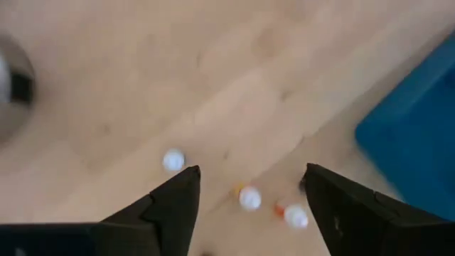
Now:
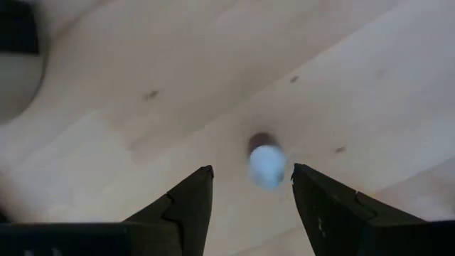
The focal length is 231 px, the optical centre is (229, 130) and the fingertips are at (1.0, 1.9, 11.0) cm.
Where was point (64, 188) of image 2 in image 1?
[19, 210]
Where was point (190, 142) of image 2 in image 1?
[128, 159]
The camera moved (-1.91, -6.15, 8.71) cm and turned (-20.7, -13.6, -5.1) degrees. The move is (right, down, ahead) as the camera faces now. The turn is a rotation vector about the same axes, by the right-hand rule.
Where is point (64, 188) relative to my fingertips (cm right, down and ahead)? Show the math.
Match in image 1: (19, 210)
Lens distortion: small
Without the rotation = (19, 210) rotated by (20.7, 13.6, 5.1) degrees = (107, 105)
Disparity in y = 105 − 188 = -83 px
Pixels from centre = 105 − 130 = -25 px
Depth = (focal length × move down − pixels from centre × move ahead) / disparity = (231 × (-6.15) − (-25) × 8.71) / (-83) = (-1420.65 − (-217.75)) / (-83) = -1202.9 / (-83) = 14.5 cm
Right of the camera ≈ -10.5 cm
Down from the camera ≈ 3.7 cm
From the fingertips = (right, down, depth) − fingertips = (-10.5, 3.7, 14.5) − (1.0, 1.9, 11.0) = (-11.5, 1.8, 3.5) cm
Between the fingers? no
